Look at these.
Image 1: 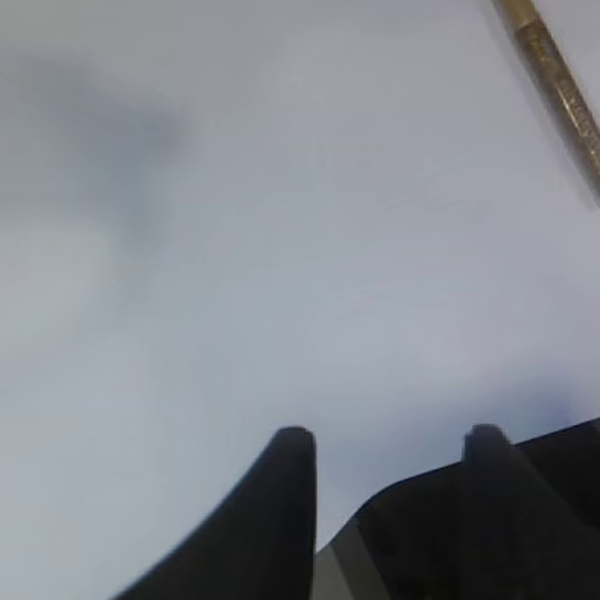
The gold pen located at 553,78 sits 0.27 m from the gripper's fingertips.
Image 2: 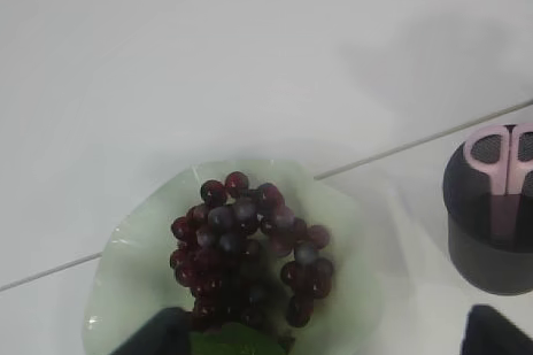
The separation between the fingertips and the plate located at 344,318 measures 0.29 m.
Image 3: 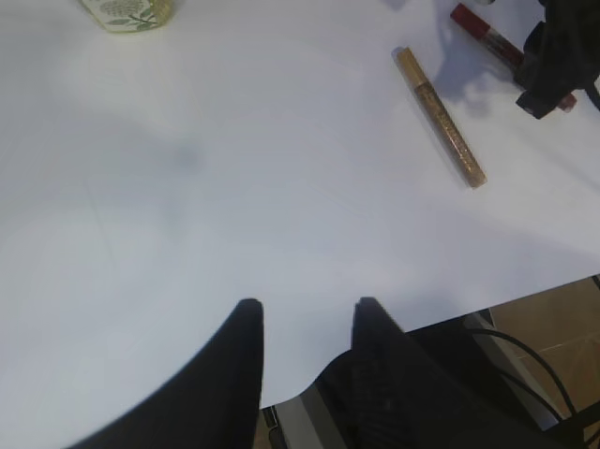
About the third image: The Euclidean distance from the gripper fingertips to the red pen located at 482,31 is 0.35 m.
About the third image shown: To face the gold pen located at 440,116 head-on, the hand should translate 0.11 m to the right and 0.01 m up.
